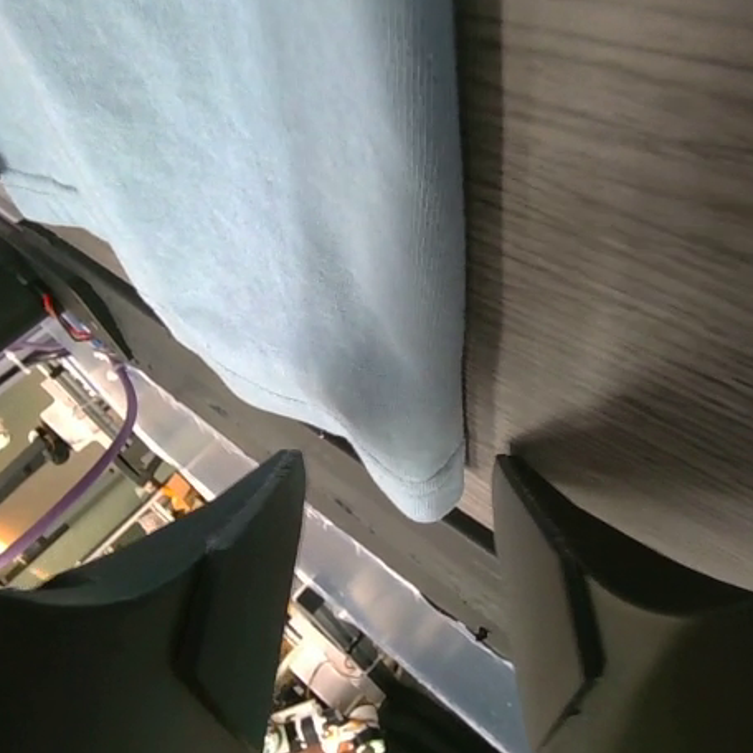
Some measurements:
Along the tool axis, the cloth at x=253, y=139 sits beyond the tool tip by 0.019 m.
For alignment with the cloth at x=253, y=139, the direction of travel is left.
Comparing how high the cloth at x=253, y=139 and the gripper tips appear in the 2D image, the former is higher.
